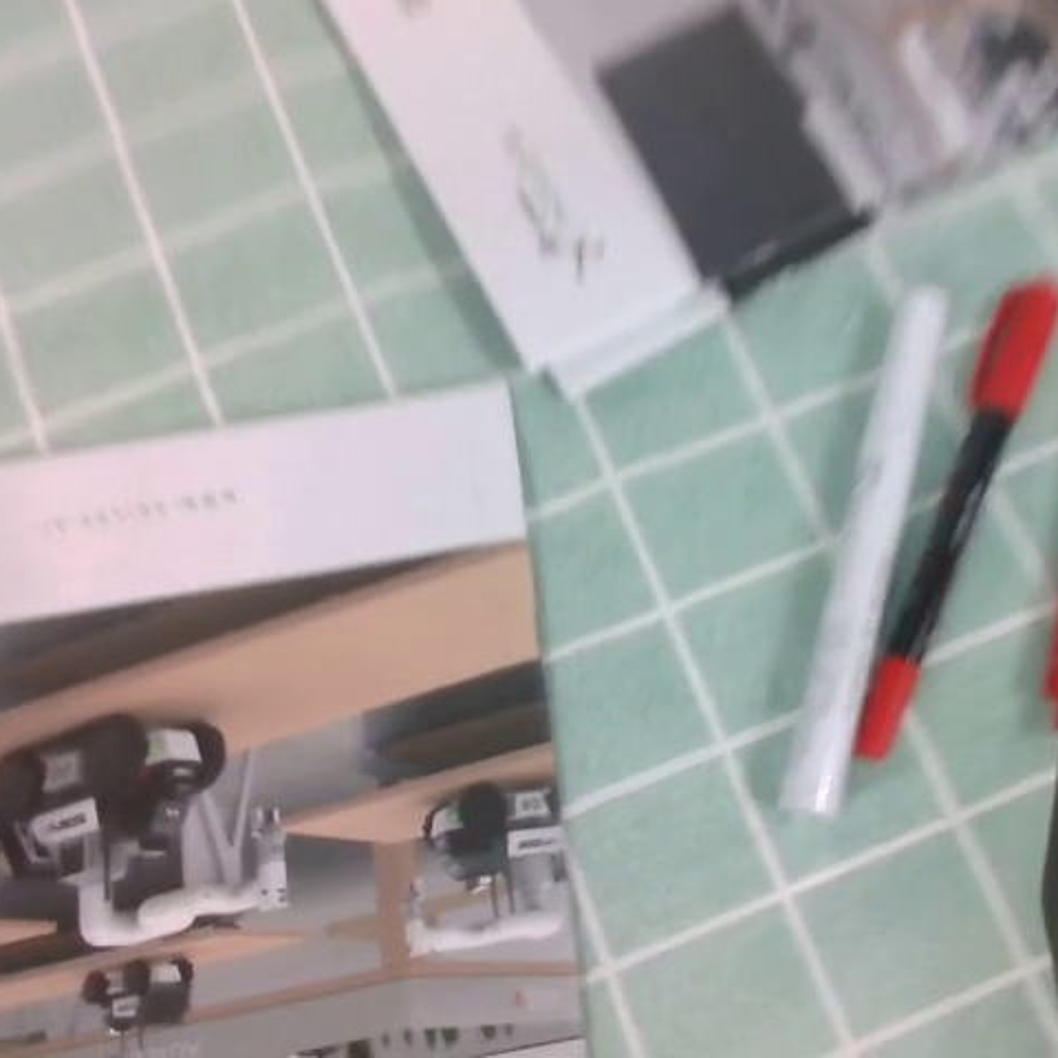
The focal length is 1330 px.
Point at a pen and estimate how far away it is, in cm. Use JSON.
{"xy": [1028, 314], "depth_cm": 37.4}
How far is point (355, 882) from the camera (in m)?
0.34
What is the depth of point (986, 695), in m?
0.35
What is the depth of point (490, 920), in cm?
33.7
